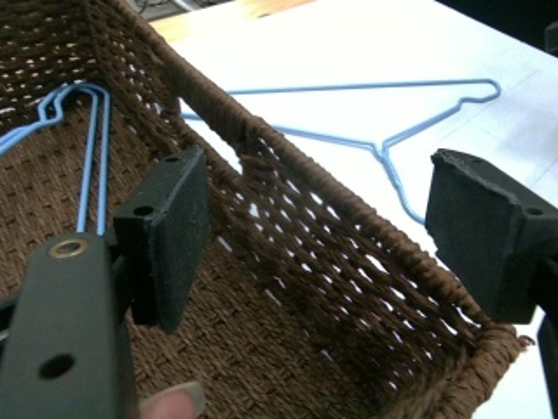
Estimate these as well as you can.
[INFO] nearest to cam (the spot at x=262, y=233|the spot at x=128, y=175): The spot at x=262, y=233.
[INFO] the basket wall at x=318, y=210 depth estimate: 7 inches.
[INFO] farther from lens, the spot at x=326, y=322 or the spot at x=541, y=123: The spot at x=541, y=123.
[INFO] depth at the spot at x=314, y=322: 9 inches.
[INFO] depth of the spot at x=262, y=170: 8 inches.
